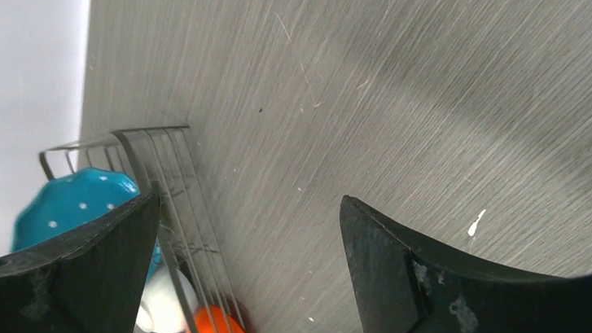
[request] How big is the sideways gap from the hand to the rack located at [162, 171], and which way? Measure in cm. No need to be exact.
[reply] left by 13 cm
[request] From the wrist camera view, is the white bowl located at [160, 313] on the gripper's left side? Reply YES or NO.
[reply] YES
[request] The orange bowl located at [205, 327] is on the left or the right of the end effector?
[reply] left
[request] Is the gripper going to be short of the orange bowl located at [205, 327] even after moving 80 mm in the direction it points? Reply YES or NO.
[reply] NO
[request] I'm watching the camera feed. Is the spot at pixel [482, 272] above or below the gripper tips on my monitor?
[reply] below
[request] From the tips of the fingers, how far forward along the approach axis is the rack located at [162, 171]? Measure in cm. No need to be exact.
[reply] about 24 cm
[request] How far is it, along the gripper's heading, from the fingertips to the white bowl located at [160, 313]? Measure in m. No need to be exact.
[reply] about 0.07 m
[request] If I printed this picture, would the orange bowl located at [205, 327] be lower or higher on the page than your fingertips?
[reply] lower
